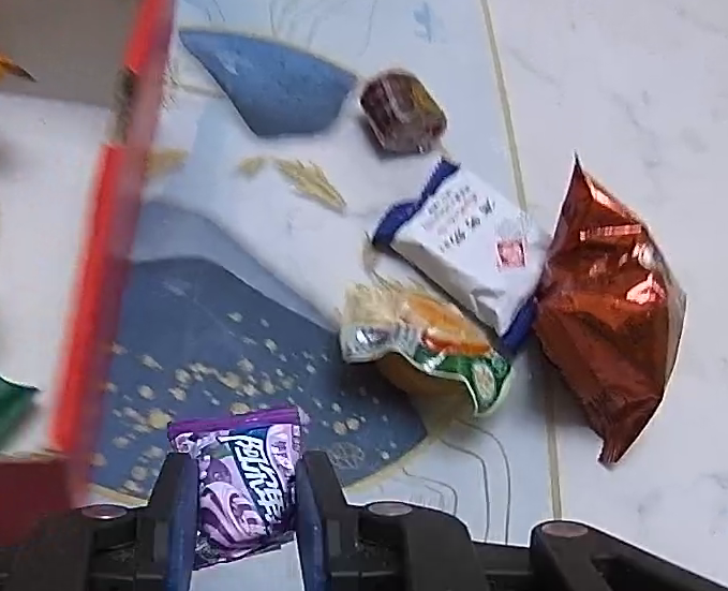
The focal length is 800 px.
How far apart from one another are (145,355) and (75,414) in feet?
0.41

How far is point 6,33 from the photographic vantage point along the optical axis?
0.972ft

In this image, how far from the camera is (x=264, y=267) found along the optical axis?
316mm

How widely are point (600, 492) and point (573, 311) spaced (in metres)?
0.08

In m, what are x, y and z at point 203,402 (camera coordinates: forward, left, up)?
(0.278, 0.056, -0.038)

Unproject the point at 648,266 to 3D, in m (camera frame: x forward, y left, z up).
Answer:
(0.295, -0.110, 0.011)

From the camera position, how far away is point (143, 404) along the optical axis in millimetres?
271

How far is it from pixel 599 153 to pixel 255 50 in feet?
0.63

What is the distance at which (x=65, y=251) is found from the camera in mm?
291

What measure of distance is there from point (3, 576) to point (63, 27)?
0.27m

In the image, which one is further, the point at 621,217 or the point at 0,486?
the point at 621,217

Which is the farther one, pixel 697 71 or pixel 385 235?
pixel 697 71

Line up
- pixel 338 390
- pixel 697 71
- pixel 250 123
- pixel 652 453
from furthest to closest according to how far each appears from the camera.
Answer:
pixel 697 71 → pixel 250 123 → pixel 652 453 → pixel 338 390

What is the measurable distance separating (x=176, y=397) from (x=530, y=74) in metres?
0.28

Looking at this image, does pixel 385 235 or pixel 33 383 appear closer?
pixel 33 383

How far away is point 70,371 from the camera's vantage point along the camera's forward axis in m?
0.16

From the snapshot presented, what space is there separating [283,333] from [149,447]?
0.07 meters

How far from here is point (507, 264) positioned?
0.33 metres

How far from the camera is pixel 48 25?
295 millimetres

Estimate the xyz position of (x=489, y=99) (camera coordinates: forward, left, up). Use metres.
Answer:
(0.416, -0.068, 0.103)

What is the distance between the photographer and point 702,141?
0.46 m

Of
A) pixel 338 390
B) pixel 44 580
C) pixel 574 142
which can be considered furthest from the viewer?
pixel 574 142

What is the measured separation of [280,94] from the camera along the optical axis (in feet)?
1.22
